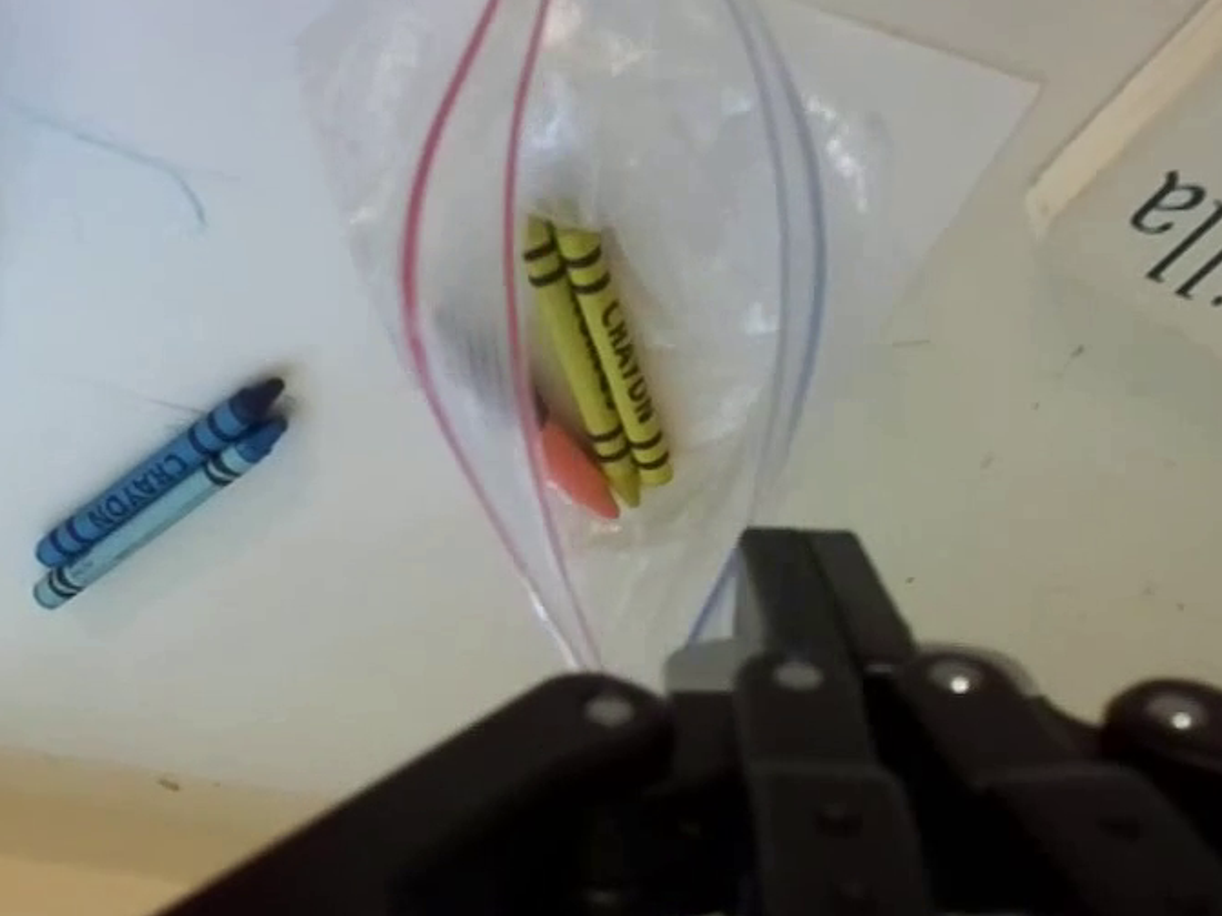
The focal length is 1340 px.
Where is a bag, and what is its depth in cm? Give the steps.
Pixel: (683, 232)
Edges: (401, 359), (810, 139)
Span in pixels = √((810 - 401)² + (359 - 139)²) = 464 px
Real span ≈ 9.6 cm
Depth = focal length · real span / span in pixels = 1340 · 9.6 / 464 = 27.7 cm
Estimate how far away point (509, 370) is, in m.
0.290
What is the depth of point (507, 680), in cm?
37.0
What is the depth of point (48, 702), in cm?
37.4
